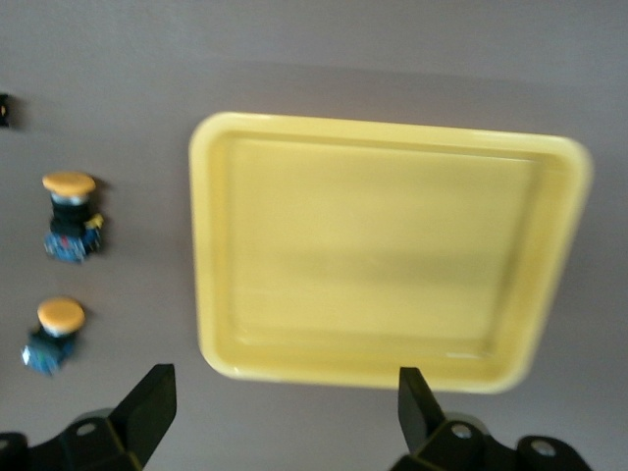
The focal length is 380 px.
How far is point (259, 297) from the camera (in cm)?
39.5
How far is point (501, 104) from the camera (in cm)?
32.2
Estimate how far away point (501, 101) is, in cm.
32.2
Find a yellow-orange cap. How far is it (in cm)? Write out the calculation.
Pixel: (62, 316)
Edge pixels: (60, 297), (60, 335)
Apparent size = 335 - 297 = 38 px
Actual size: about 3.8 cm
Depth = focal length * actual size / apparent size = 380 * 3.8 / 38 = 38.0 cm
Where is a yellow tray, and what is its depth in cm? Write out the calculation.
Pixel: (365, 249)
Edge pixels: (194, 243), (562, 265)
Apparent size = sqrt((562 - 194)^2 + (265 - 243)^2) = 369 px
Actual size: about 33.7 cm
Depth = focal length * actual size / apparent size = 380 * 33.7 / 369 = 34.7 cm
